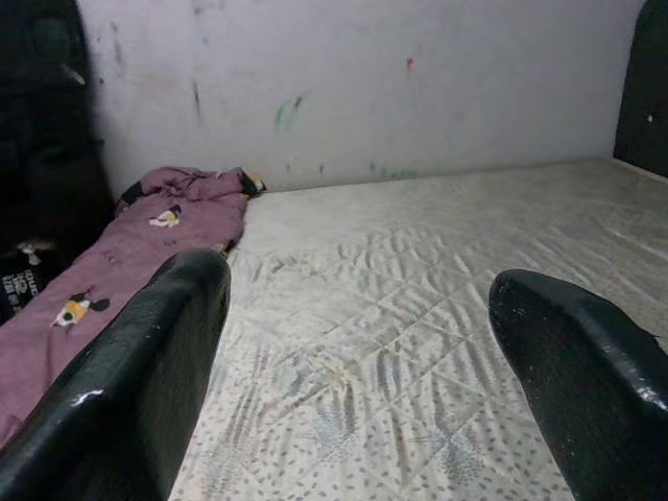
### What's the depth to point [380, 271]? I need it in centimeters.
92.4 centimeters

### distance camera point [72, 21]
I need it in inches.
50.7 inches

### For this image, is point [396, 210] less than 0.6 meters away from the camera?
no

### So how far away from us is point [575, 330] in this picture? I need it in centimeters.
7.1 centimeters

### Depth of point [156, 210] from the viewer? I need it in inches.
51.3 inches

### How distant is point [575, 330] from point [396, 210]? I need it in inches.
46.5 inches

